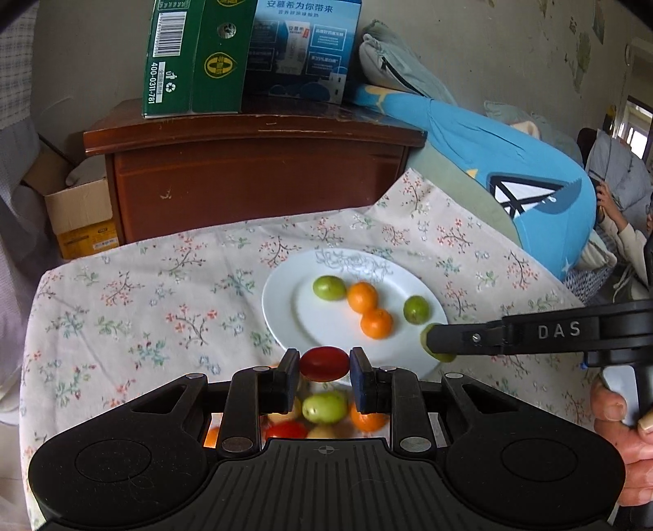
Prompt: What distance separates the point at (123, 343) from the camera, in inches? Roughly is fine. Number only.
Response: 9

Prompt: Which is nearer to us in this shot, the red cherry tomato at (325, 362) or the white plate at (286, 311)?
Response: red cherry tomato

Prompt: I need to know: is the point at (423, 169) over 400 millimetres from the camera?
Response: Yes

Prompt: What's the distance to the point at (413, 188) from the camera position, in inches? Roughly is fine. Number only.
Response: 18

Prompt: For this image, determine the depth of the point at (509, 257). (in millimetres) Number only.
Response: 358

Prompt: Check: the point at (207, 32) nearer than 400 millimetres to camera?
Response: Yes

